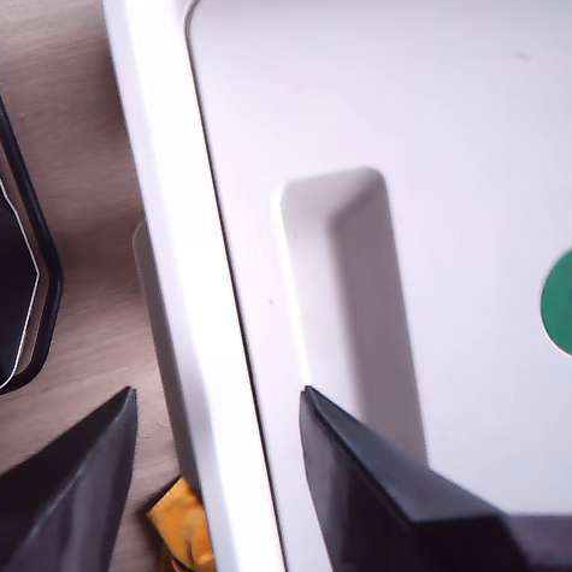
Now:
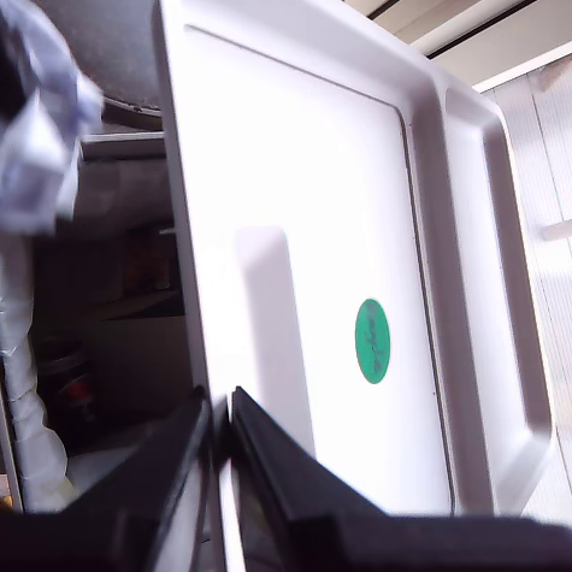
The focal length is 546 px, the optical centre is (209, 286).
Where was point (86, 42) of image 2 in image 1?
out of view
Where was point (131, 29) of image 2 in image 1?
out of view
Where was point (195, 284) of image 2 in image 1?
moved
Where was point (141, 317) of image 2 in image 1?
hidden
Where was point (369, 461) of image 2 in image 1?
out of view
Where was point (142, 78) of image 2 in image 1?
out of view
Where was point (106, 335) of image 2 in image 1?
hidden
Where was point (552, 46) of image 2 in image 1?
out of view
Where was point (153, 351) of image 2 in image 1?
hidden
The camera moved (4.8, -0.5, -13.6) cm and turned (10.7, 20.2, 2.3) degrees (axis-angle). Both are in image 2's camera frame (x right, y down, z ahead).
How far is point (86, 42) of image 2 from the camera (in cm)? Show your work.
Same point in image 1: out of view, so can't triangulate
Depth by eye: about 32.1 cm
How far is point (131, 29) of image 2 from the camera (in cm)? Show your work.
Same point in image 1: out of view, so can't triangulate
Depth by eye: about 33.4 cm
